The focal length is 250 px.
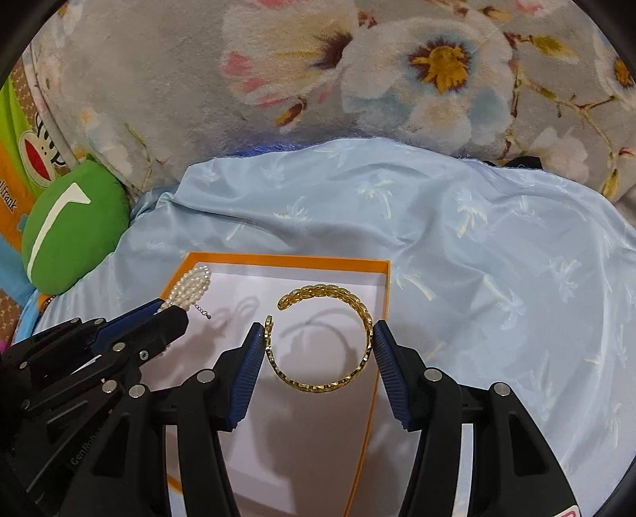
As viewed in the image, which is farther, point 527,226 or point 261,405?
point 527,226

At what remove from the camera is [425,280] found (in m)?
0.194

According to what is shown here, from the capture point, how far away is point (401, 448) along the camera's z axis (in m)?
0.118

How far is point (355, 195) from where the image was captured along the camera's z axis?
241 mm

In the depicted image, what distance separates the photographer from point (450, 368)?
14.2 centimetres

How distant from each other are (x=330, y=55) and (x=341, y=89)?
47 mm

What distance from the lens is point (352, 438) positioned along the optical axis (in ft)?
0.423

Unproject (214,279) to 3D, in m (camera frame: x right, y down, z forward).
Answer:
(-0.113, 0.013, 0.247)

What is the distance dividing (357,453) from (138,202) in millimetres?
592

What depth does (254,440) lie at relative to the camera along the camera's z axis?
0.445 feet

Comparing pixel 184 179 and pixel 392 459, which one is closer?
pixel 392 459

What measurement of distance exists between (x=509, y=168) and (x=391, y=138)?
174 millimetres

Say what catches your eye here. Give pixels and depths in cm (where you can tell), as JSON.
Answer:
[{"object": "shallow square orange cardboard box", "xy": [278, 261], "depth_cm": 21.6}, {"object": "green round cushion", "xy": [71, 231]}]

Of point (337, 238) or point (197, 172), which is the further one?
point (197, 172)

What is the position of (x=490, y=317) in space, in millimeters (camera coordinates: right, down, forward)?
(128, 37, 150)

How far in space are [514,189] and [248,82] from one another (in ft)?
1.136

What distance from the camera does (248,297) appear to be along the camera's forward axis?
8.78 inches

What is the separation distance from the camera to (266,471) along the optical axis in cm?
11.9
